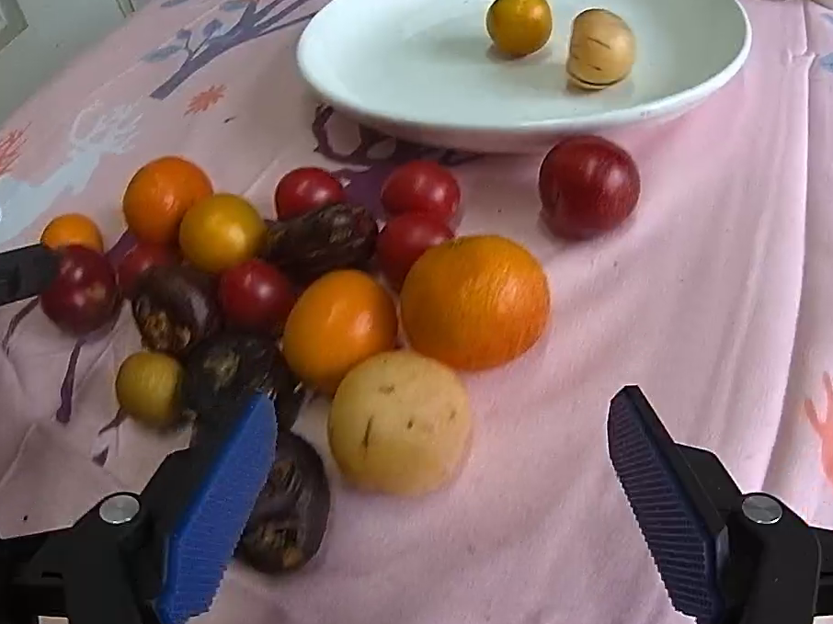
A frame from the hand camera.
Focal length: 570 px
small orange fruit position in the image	<519, 21>
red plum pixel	<588, 187>
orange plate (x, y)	not in view
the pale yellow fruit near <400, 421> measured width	0.040 metres
